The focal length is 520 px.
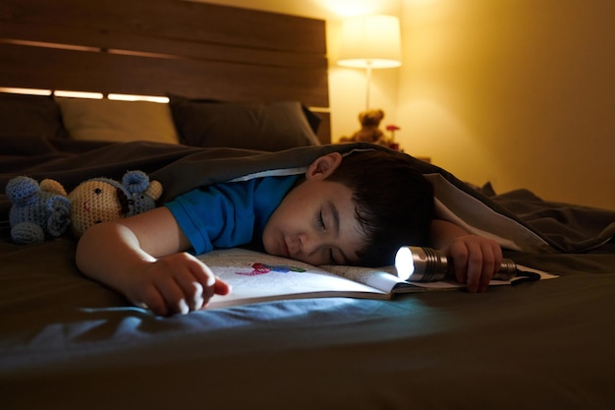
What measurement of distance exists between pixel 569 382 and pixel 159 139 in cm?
182

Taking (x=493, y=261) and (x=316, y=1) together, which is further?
(x=316, y=1)

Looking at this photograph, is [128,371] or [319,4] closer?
[128,371]

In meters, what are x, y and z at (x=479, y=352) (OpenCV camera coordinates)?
(0.16, 0.14, 0.48)

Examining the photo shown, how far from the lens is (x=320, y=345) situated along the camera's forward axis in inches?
18.4

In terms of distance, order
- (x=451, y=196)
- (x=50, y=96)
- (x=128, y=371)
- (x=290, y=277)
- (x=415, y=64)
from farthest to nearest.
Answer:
(x=415, y=64)
(x=50, y=96)
(x=451, y=196)
(x=290, y=277)
(x=128, y=371)

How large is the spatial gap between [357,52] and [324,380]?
2548 mm

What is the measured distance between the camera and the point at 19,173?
46.8 inches

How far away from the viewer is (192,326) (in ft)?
1.64

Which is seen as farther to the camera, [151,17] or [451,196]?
[151,17]

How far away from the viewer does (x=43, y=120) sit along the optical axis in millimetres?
1900

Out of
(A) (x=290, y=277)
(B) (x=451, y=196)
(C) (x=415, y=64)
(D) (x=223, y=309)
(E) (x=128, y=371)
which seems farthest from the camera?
(C) (x=415, y=64)

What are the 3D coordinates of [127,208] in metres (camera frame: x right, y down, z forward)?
(-0.33, 0.01, 0.93)

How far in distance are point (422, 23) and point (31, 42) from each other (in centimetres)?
214

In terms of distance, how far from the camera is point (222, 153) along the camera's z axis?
3.51 feet

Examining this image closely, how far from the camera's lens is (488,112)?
2.66 metres

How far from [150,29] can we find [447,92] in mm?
1643

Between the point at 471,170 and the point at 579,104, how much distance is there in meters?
0.73

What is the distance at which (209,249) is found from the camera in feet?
2.87

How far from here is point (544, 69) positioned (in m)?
2.32

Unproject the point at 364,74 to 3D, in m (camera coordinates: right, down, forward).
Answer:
(0.36, -0.82, 3.26)

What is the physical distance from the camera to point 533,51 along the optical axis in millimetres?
2377

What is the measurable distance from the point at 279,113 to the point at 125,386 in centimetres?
201
